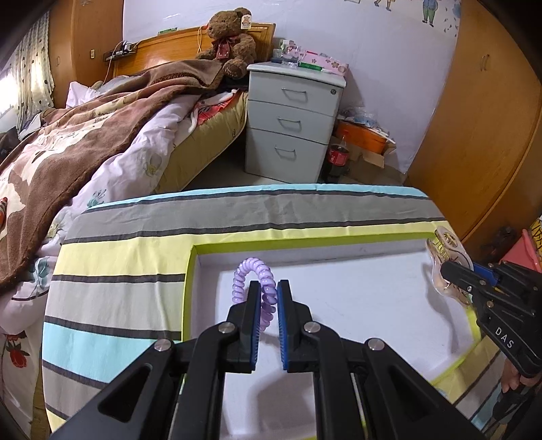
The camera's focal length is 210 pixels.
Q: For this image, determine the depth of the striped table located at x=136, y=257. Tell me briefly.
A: 6.9 inches.
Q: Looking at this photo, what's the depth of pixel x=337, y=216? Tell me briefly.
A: Roughly 9.4 inches.
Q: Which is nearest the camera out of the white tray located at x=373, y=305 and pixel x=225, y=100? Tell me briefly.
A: I'd say the white tray located at x=373, y=305.
